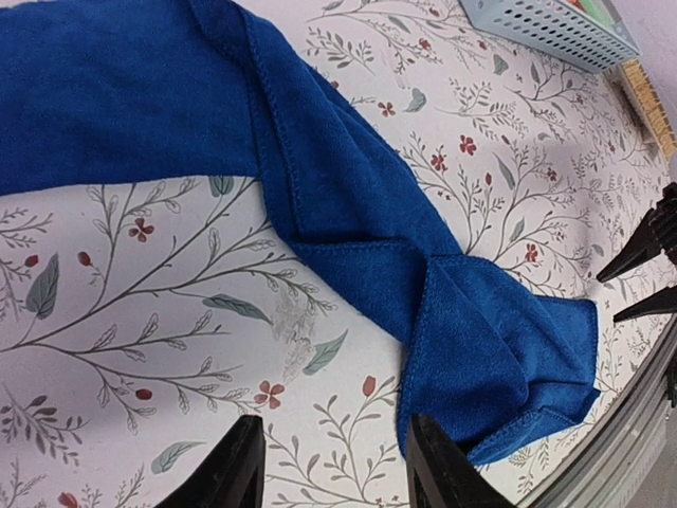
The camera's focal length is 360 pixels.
**Question:** Align with the cloth at (125, 90): left or right?
**Answer:** Left.

**Question:** Align with the basket at (553, 26): left or right?
**Answer:** Right.

**Question:** How far must the jaws travel forward to reach the level of the basket at (553, 26) (centimetres)?
**Answer:** About 28 cm.

**Question:** vertical gripper-frame offset to the basket at (553, 26) (centimetres)?
**Answer:** Move 17 cm up.

**Question:** in the cam frame, jaws up or down toward the cloth at (125, 90)
**Answer:** I'd say up.

